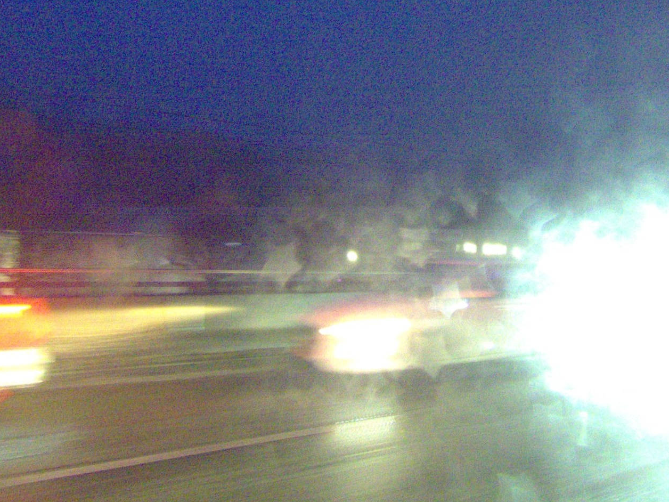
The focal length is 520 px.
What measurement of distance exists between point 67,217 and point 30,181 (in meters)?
3.03

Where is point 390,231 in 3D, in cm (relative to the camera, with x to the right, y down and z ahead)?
(839, -287, 7781)

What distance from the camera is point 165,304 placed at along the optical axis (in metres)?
7.25

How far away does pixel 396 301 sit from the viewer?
6.34 metres

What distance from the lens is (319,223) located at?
36.2 meters

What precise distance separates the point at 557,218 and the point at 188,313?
62821 millimetres

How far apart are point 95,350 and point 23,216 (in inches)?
1142

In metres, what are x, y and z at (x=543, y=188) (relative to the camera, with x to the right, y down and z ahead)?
(11.77, -3.36, 29.01)

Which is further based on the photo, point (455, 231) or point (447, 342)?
point (455, 231)

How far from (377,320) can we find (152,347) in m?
3.09

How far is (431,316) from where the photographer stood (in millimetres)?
6126

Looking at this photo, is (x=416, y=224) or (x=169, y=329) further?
(x=416, y=224)

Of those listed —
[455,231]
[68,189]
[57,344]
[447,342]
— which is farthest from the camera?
[455,231]

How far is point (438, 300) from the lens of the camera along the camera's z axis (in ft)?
20.7

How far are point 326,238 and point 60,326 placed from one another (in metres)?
32.1

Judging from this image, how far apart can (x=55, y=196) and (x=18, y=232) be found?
9.38 feet

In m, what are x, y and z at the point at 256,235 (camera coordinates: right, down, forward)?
(-5.24, -1.00, 35.91)

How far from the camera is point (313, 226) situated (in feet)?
123

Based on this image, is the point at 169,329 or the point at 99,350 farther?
the point at 169,329

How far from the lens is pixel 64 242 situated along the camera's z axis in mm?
46746

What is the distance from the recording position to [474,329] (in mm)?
6435

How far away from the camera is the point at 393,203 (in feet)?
255

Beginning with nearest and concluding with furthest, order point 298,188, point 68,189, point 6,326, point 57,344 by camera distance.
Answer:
1. point 6,326
2. point 57,344
3. point 68,189
4. point 298,188
